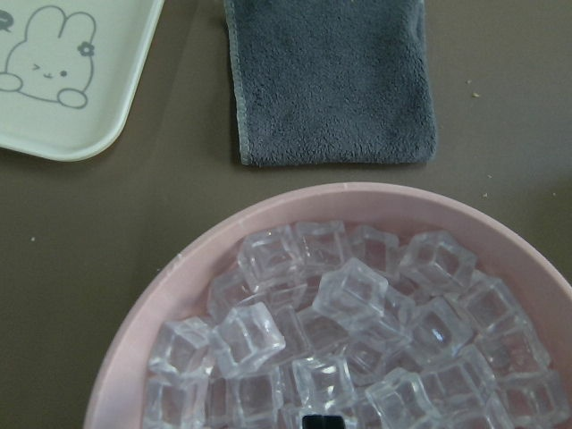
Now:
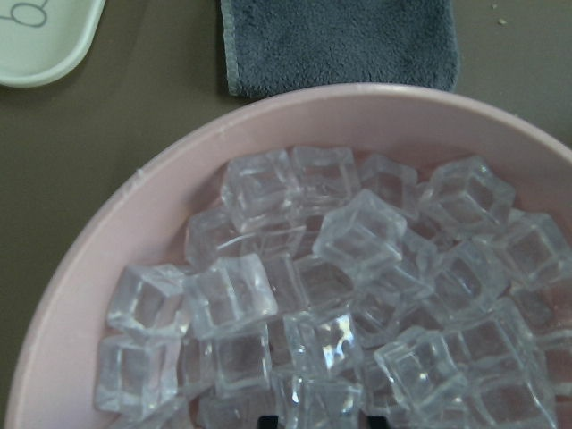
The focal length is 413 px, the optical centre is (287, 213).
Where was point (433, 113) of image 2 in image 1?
[405, 201]
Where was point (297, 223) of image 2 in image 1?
[300, 282]
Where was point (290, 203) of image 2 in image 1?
[295, 268]
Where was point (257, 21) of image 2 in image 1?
[265, 101]
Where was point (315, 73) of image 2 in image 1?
[314, 146]
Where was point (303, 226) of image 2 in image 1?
[305, 284]
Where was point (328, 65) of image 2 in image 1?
[325, 139]
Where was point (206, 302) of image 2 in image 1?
[228, 349]
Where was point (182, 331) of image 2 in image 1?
[207, 372]
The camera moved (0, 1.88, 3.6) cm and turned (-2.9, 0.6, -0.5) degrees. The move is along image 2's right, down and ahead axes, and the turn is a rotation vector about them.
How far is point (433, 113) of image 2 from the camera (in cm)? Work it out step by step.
Match in image 1: (405, 201)
Lens distortion: small
Without the rotation = (405, 201) rotated by (2.9, -0.6, 0.5) degrees = (401, 181)
Shift in y = 181 - 113 = 68 px
Pixels from centre = 181 - 213 = -32 px
Depth = (focal length × move down - pixels from centre × move ahead) / shift = (413 × 1.88 - (-32) × 3.6) / 68 = (776.44 - (-115.2)) / 68 = 891.64 / 68 = 13.1 cm
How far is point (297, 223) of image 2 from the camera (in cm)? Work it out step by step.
Match in image 1: (300, 282)
Lens distortion: small
Without the rotation = (300, 282) rotated by (2.9, -0.6, 0.5) degrees = (295, 261)
Shift in y = 261 - 223 = 38 px
Pixels from centre = 261 - 213 = 48 px
Depth = (focal length × move down - pixels from centre × move ahead) / shift = (413 × 1.88 - 48 × 3.6) / 38 = (776.44 - 172.8) / 38 = 603.64 / 38 = 15.9 cm
